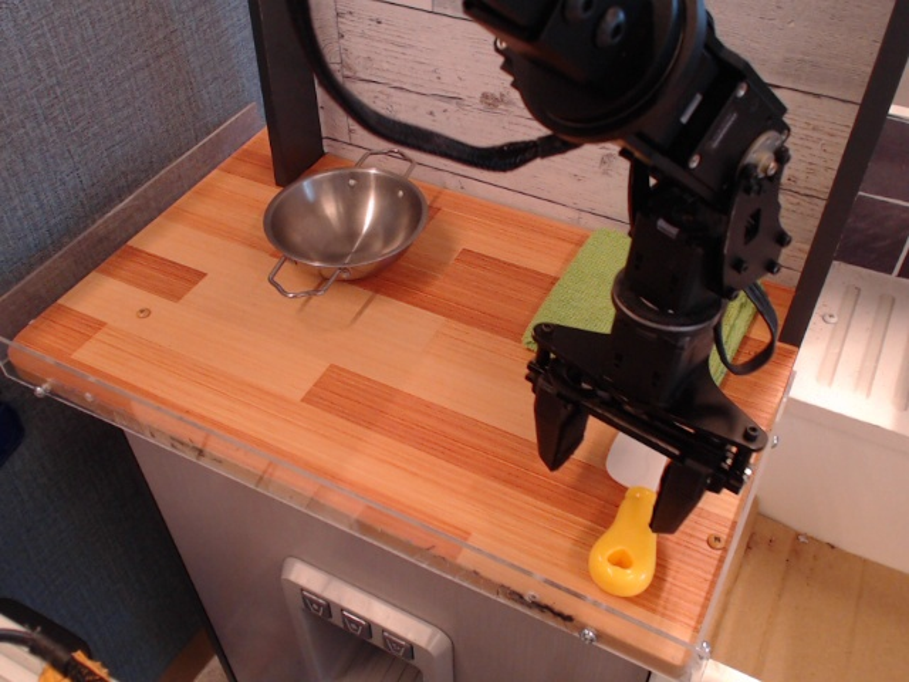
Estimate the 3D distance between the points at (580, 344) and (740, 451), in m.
0.08
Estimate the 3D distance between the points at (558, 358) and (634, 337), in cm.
5.3
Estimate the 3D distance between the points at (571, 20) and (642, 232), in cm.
12.8
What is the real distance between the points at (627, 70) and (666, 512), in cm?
21.3
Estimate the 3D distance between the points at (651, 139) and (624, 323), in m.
0.10
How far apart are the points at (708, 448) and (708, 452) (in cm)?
0.2
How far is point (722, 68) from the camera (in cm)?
23.2
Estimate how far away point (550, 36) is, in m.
0.18
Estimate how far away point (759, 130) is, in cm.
25.1
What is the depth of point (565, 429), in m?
0.38
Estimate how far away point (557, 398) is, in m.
0.36
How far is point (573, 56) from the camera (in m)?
0.19
